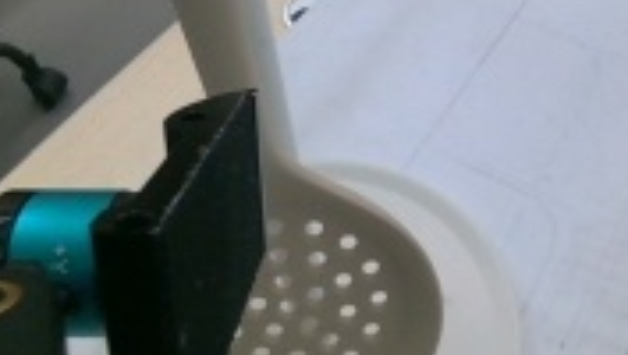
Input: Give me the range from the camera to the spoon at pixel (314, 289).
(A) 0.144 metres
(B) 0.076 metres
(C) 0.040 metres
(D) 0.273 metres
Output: (D) 0.273 metres
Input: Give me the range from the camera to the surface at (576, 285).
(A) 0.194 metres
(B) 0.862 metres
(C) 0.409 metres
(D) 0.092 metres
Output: (C) 0.409 metres
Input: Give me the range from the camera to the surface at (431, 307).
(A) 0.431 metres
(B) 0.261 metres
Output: (B) 0.261 metres
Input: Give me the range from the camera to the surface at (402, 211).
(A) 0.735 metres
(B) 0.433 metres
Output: (B) 0.433 metres
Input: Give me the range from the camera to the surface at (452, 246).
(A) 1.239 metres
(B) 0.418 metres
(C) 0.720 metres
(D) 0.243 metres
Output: (B) 0.418 metres
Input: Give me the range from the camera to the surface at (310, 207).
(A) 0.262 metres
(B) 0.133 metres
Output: (A) 0.262 metres
